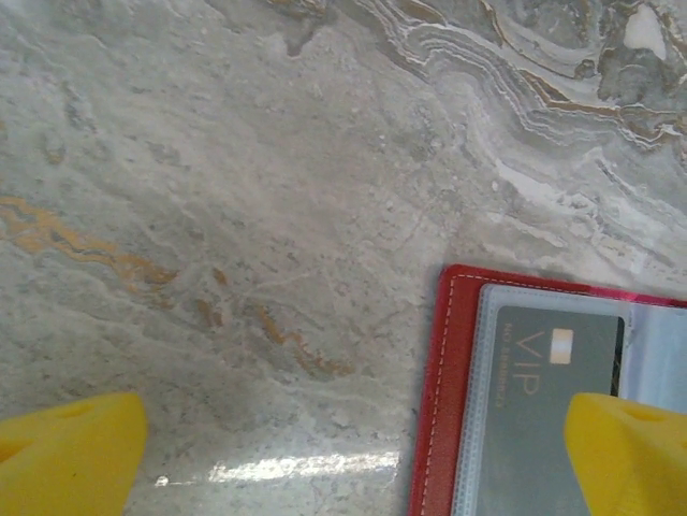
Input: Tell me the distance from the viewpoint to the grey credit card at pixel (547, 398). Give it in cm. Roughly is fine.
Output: 14 centimeters
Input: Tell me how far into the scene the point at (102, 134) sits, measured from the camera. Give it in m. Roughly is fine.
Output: 0.10 meters
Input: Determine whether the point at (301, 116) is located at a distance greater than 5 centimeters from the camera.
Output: yes
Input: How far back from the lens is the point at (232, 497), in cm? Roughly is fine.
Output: 11 centimeters
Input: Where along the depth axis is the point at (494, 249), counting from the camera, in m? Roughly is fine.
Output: 0.14 meters
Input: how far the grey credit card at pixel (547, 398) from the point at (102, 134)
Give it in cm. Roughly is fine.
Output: 15 centimeters
